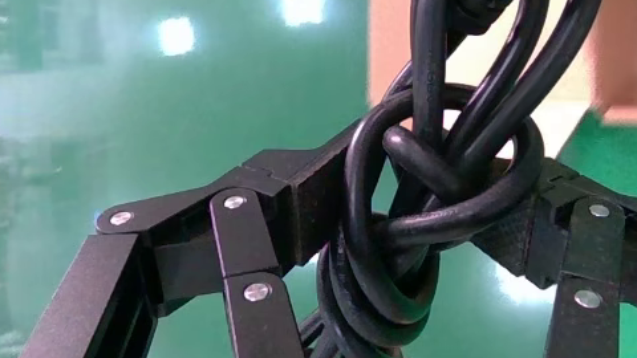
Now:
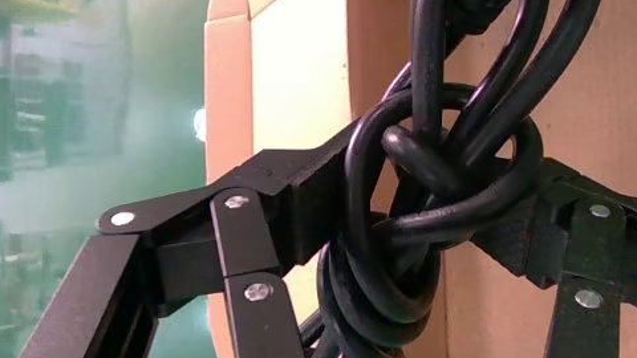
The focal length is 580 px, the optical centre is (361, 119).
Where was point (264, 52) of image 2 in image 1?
out of view
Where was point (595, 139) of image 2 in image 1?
out of view
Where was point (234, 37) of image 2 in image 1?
out of view
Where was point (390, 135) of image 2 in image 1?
on the gripper
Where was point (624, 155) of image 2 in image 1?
out of view
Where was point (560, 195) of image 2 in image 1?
on the gripper
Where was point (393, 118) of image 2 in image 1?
on the gripper
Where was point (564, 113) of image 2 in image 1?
out of view
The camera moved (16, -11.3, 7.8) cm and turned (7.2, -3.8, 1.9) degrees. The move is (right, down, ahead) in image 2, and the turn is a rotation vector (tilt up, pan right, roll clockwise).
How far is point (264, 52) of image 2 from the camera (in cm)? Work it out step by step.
Match in image 1: out of view, so can't triangulate
Depth ≈ 38.9 cm
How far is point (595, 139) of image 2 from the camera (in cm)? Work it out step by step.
Match in image 1: out of view, so can't triangulate
Depth ≈ 23.7 cm
